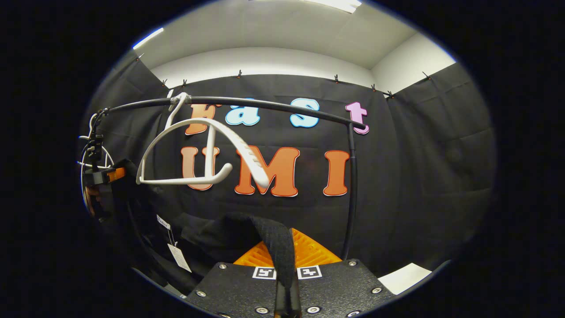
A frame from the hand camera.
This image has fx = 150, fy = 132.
Question: The point at [319, 151] to the point at [390, 186], how far in cm? A rough figure will do. Just the number.
Answer: 64

Question: Farther one, the point at [378, 93] or the point at [390, 186]?
Answer: point at [378, 93]

Question: camera to the point at [310, 99] distance pls
I need it in cm. A rough figure will do. Just the number.
Answer: 91

Question: What's the distance from my viewpoint to the point at [386, 100] in cm? A rough figure will do. Just the number.
Answer: 99

